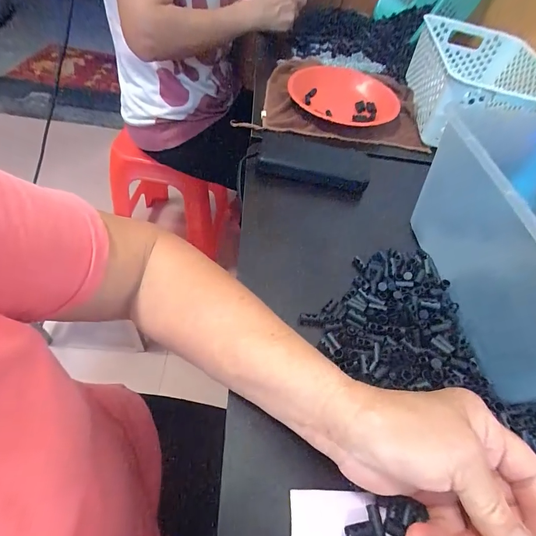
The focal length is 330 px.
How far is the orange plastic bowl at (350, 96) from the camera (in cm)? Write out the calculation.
Endpoints: (287, 83), (400, 111)
Physical size ≈ 21.3 cm
Apparent size = √((400 - 287)² + (111 - 83)²) = 116 px
Depth = focal length · physical size / apparent size = 330 · 21.3 / 116 = 60.6 cm
